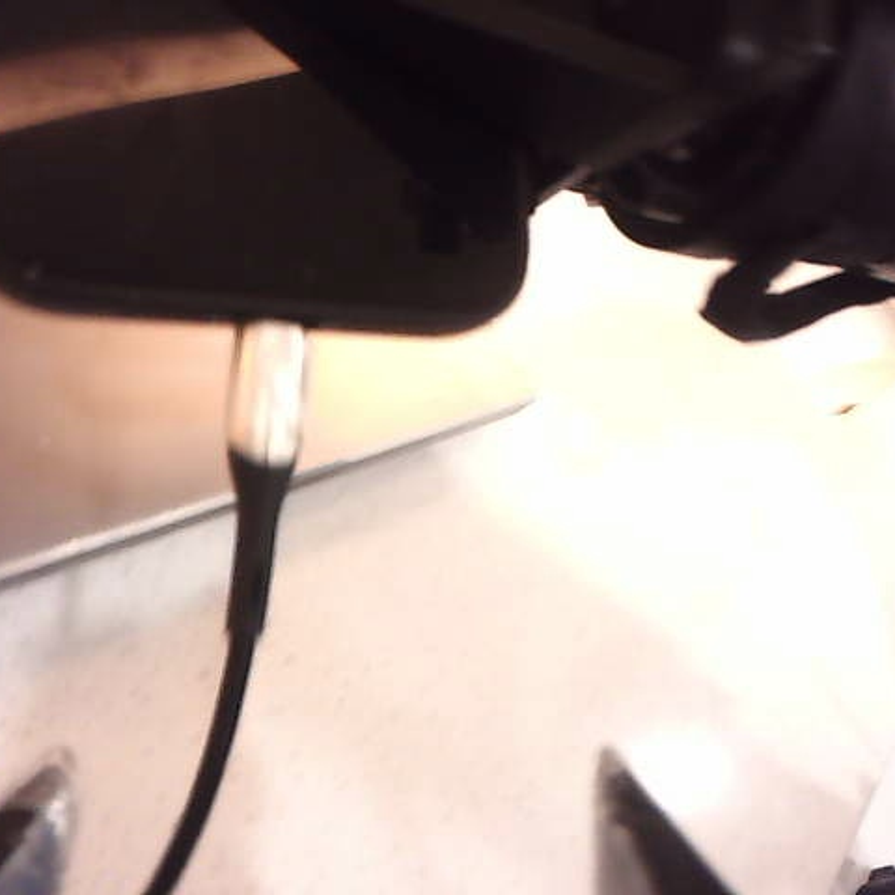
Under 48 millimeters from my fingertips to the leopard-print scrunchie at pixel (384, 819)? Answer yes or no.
No leopard-print scrunchie visible
What is the depth gap between the gripper fingertips and the black phone at pixel (235, 206), along the approach direction only (mm)? Leave out the unit.
43
